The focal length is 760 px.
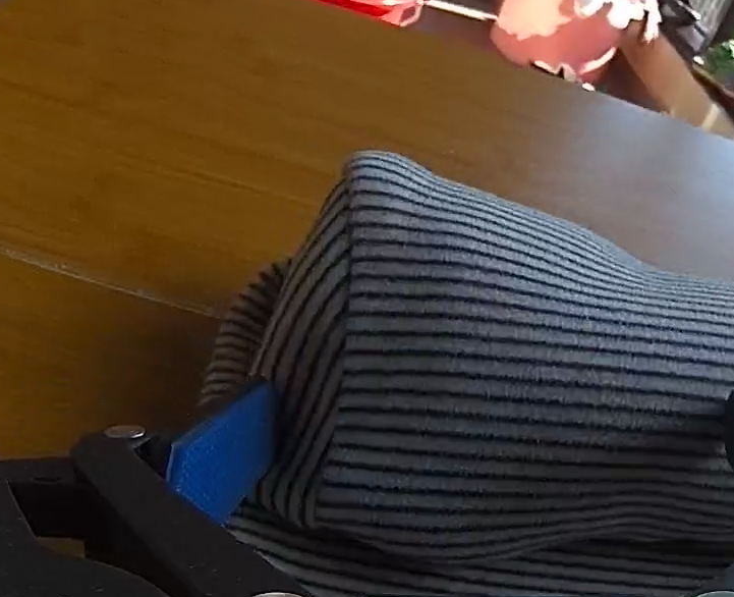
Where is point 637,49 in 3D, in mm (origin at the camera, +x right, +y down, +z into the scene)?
(783, -725, 2047)

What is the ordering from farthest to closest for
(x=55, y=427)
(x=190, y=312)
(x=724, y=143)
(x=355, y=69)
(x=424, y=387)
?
(x=724, y=143) → (x=355, y=69) → (x=190, y=312) → (x=55, y=427) → (x=424, y=387)

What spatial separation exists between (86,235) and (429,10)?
207.2 cm

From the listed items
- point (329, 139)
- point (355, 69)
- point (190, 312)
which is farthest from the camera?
point (355, 69)

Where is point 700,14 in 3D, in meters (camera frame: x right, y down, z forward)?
(0.932, -0.797, 1.902)

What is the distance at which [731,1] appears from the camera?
1.692 metres

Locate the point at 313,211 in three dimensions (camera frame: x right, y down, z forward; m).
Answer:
(-0.018, -0.029, 0.257)

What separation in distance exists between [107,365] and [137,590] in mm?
122

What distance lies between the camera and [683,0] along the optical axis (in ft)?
6.607

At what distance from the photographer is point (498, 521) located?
13.7cm

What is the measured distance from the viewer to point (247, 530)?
0.143 meters

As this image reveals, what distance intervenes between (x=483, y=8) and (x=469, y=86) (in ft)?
6.641

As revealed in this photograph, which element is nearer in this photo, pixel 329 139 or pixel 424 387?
pixel 424 387

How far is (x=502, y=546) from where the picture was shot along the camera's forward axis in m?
0.140

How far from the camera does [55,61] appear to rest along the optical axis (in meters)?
0.278

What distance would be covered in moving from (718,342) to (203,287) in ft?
0.449

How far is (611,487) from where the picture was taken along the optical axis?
13.7 cm

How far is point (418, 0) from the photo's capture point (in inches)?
43.46

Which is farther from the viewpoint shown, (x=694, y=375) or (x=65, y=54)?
(x=65, y=54)

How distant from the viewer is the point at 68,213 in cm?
21.8

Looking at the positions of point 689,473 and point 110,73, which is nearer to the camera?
point 689,473

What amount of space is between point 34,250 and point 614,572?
0.170 meters

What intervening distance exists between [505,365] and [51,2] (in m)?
0.289
